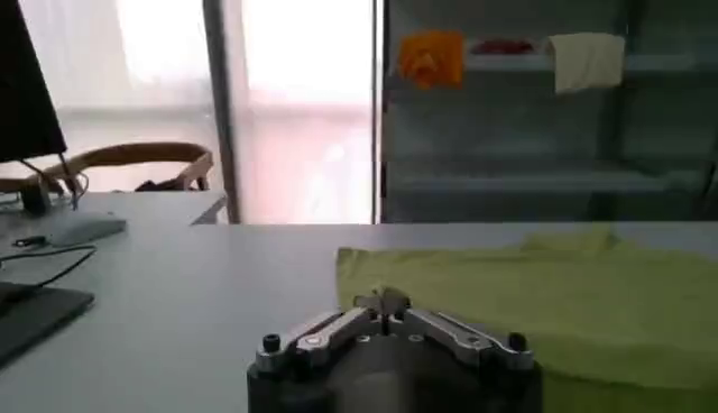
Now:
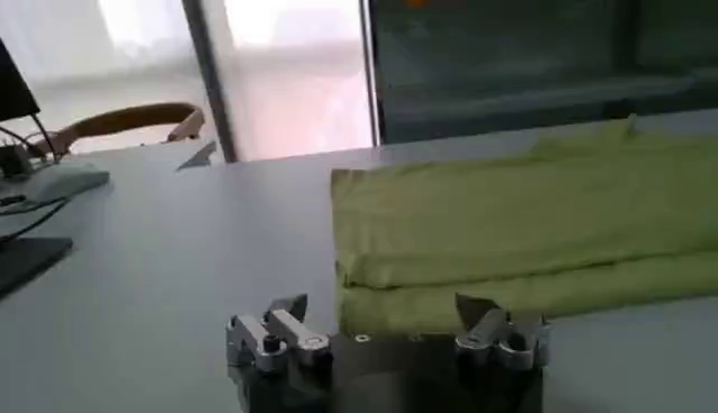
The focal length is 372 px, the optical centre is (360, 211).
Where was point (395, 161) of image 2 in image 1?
[395, 242]
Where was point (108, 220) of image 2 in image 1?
[125, 274]
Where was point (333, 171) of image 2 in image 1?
[339, 250]
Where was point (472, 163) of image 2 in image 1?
[467, 254]
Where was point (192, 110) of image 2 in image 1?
[202, 152]
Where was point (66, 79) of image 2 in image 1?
[85, 109]
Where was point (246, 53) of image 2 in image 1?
[260, 103]
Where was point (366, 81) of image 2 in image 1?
[370, 143]
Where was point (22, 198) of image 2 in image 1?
[42, 239]
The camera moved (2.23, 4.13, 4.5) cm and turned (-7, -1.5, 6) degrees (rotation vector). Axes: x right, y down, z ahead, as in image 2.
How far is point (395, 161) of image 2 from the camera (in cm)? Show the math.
In image 1: (395, 242)
Lens distortion: small
With the camera's turn undone = (395, 242) rotated by (7, 1.5, -6) degrees = (405, 192)
Parallax in y = 192 - 161 = 31 px
Pixels from centre = 192 - 211 = -19 px
Depth = (focal length * move down - pixels from centre * move ahead) / parallax = (372 * 4.13 - (-19) * 4.5) / 31 = (1536.36 - (-85.5)) / 31 = 1621.86 / 31 = 52.3 cm
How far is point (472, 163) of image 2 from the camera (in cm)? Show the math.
In image 1: (467, 254)
Lens distortion: small
With the camera's turn undone = (467, 254) rotated by (7, 1.5, -6) degrees = (479, 197)
Parallax in y = 197 - 163 = 34 px
Pixels from centre = 197 - 211 = -14 px
Depth = (focal length * move down - pixels from centre * move ahead) / parallax = (372 * 4.13 - (-14) * 4.5) / 34 = (1536.36 - (-63)) / 34 = 1599.36 / 34 = 47.0 cm
